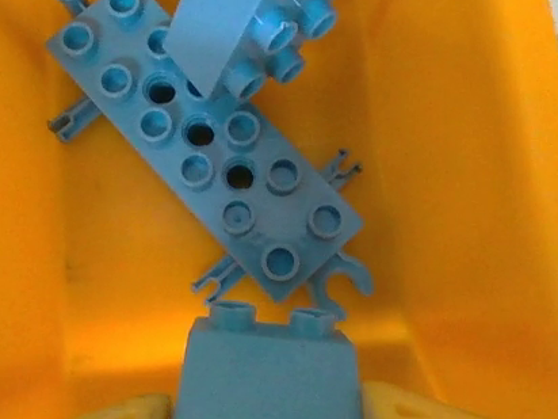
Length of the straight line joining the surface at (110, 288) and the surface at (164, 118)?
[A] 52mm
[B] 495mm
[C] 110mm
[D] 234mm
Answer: [A]
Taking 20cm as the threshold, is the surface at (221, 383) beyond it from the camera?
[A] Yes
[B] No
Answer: [B]
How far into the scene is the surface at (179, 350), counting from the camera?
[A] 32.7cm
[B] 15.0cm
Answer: [B]
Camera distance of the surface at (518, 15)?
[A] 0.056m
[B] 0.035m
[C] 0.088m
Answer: [C]
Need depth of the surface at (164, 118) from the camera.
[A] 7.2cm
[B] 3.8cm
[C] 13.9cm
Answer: [C]
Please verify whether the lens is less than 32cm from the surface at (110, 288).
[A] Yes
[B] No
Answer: [A]
